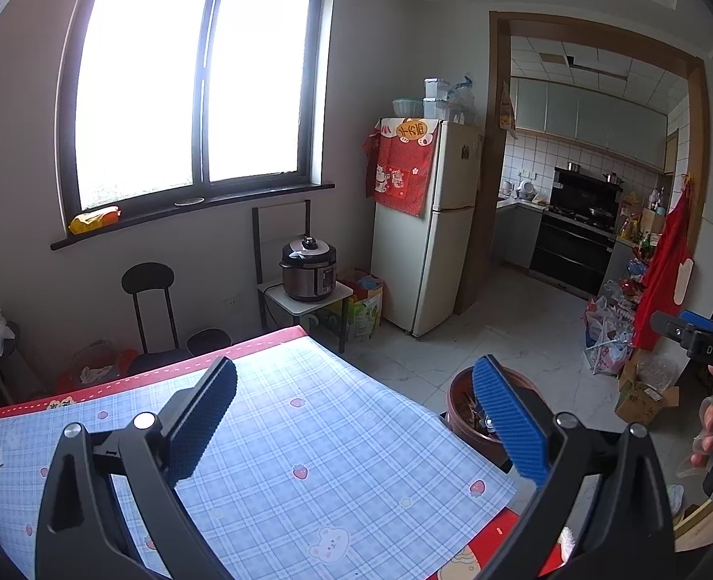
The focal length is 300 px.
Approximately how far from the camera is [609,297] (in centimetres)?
205.3

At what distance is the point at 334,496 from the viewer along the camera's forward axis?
0.38 metres

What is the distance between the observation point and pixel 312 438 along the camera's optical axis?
1.576ft

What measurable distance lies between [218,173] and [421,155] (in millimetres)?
1098

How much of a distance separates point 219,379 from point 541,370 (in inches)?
82.21

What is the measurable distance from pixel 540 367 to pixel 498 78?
1.95 metres

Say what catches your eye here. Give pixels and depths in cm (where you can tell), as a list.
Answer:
- bin (461, 411)
- black stool (149, 306): 116.4 cm
- blue checked tablecloth (308, 450): 45.7 cm

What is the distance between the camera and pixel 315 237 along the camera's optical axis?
178.4 cm

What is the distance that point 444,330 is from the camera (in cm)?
204.6

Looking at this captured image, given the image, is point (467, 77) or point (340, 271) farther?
point (340, 271)

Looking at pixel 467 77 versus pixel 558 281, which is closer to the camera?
pixel 467 77

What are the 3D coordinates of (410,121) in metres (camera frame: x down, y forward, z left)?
(-0.940, 1.455, -0.303)

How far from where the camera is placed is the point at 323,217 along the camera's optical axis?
69.52 inches

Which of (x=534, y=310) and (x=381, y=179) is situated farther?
(x=534, y=310)

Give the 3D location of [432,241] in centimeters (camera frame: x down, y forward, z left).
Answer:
(-26.8, 160.7, -42.6)

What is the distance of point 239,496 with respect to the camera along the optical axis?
14.10 inches

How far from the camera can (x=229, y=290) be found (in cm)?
149.3

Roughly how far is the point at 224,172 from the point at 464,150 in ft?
4.36
